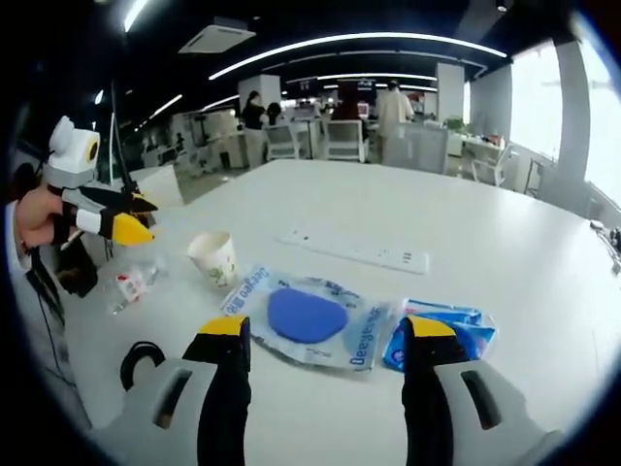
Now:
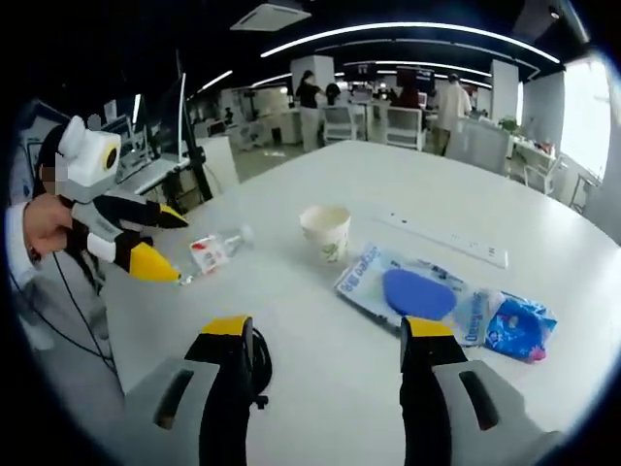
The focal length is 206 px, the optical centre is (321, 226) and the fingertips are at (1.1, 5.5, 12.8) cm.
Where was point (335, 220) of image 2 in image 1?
[215, 246]
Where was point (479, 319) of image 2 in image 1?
[369, 340]
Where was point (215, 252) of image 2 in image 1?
[135, 282]
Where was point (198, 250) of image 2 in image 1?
[122, 281]
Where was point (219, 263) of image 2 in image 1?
[140, 291]
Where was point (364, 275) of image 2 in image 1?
[249, 296]
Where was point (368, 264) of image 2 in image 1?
[253, 286]
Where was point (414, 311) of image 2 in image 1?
[295, 331]
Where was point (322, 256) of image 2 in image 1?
[212, 281]
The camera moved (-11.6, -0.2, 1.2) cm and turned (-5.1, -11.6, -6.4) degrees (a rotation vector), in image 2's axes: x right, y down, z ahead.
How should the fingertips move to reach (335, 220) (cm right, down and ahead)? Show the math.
Match in image 1: (215, 246)
Lens distortion: too large to triangulate
Depth ≈ 31.4 cm
Right of the camera = (x - centre x) × depth / focal length = (335 - 321) × 31.4 / 206 = 2.1 cm
Down from the camera = (y - centre y) × depth / focal length = (220 - 226) × 31.4 / 206 = -0.9 cm
Offset = (right, down, depth) - fingertips = (2.1, -0.9, 31.4) - (1.1, 5.5, 12.8) = (1.0, -6.4, 18.6) cm
If I closed now, would that point be between the fingertips? no
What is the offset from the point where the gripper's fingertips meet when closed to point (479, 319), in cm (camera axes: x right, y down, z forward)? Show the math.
Match in image 1: (369, 340)
Lens distortion: too large to triangulate
Depth ≈ 17.5 cm
Right of the camera ≈ 19.3 cm
Down from the camera ≈ 11.4 cm
Offset = (right, down, depth) - fingertips = (19.3, 11.4, 17.5) - (1.1, 5.5, 12.8) = (18.2, 5.9, 4.7) cm
If I closed now, would that point be between the fingertips? no
